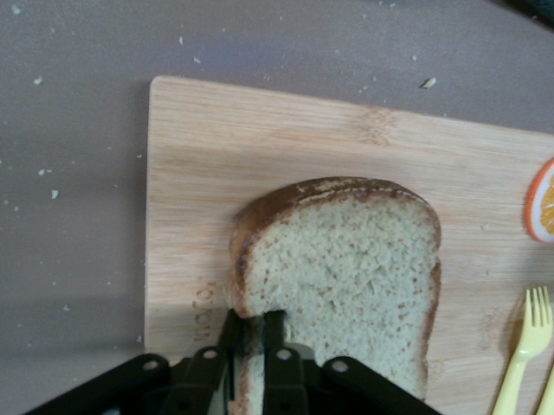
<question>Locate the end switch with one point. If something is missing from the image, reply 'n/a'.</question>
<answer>n/a</answer>
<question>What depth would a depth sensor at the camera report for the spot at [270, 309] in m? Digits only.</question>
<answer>0.144</answer>
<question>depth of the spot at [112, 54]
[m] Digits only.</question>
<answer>0.132</answer>
